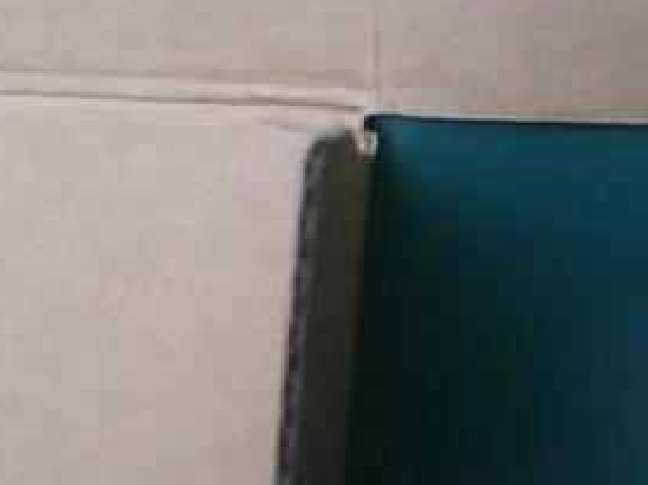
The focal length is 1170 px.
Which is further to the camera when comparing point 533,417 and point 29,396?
point 29,396

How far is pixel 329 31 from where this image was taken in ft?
0.589

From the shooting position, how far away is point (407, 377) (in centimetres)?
18.6

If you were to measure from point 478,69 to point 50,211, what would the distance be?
0.084 m

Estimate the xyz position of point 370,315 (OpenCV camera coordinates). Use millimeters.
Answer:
(7, 12, 187)

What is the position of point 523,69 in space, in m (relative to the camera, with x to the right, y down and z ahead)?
(0.028, -0.024, 0.168)

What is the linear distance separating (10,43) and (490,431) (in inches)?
4.18

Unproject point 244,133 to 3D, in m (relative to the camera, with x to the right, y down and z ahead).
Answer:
(-0.013, -0.018, 0.190)

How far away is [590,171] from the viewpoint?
6.58 inches

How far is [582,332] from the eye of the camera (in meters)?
0.172

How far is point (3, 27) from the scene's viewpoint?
0.206m

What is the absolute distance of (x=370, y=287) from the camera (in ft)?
0.610

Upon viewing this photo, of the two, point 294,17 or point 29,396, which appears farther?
point 29,396

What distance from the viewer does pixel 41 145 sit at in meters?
0.208

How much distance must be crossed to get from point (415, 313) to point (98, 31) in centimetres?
7.1

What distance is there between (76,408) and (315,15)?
0.087m

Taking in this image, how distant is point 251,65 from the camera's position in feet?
0.612

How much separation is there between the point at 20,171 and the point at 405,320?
0.252 ft

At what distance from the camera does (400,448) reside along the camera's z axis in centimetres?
18.9
